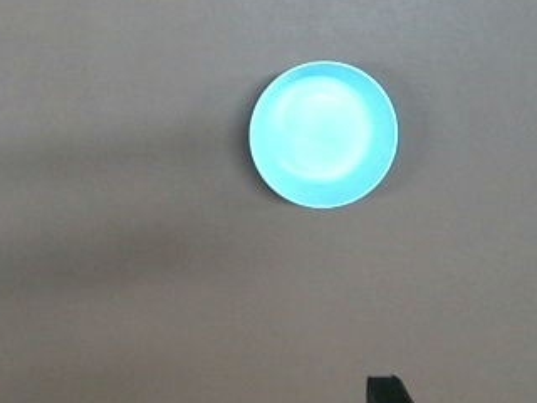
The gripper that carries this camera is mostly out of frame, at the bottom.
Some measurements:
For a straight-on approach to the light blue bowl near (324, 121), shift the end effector 10.4 cm to the right and 4.1 cm up.
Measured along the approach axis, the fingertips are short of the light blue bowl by 39.6 cm.
